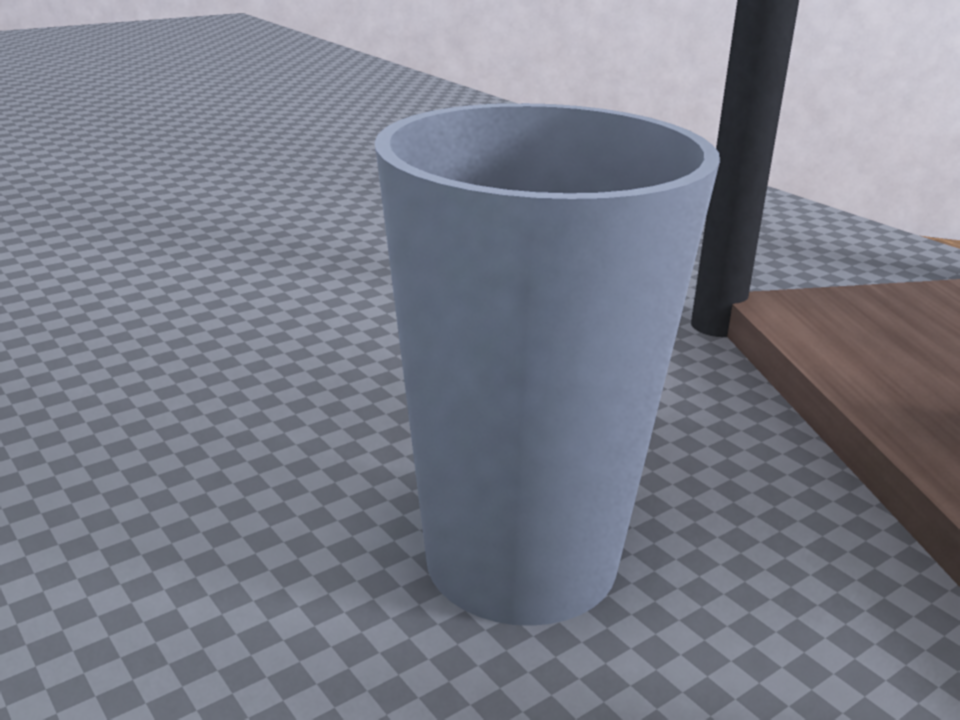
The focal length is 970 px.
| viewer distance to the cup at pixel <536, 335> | 18.5 cm |
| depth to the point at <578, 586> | 22.7 cm |
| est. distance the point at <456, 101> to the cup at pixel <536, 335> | 54.5 cm |
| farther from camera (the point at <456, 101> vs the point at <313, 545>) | The point at <456, 101> |
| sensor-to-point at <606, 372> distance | 19.3 cm |
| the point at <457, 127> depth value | 22.5 cm |
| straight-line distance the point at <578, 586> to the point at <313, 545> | 7.2 cm |
